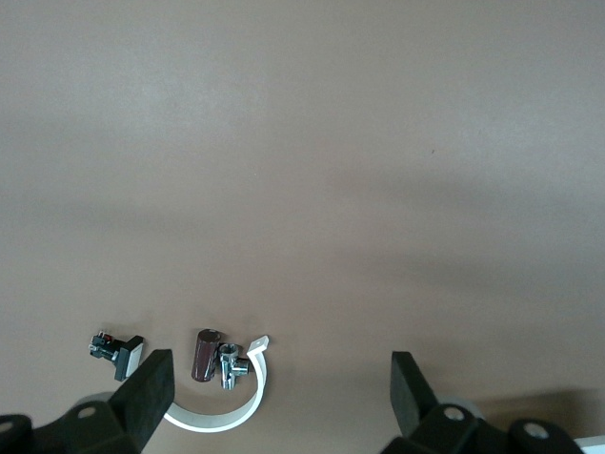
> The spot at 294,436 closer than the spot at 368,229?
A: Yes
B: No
B
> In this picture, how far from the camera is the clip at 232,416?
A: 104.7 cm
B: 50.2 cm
B
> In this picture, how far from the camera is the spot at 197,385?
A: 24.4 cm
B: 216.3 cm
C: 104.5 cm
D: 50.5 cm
D
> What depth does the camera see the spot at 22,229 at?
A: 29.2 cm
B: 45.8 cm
B
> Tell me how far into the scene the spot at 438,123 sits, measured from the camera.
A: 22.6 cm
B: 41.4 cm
B
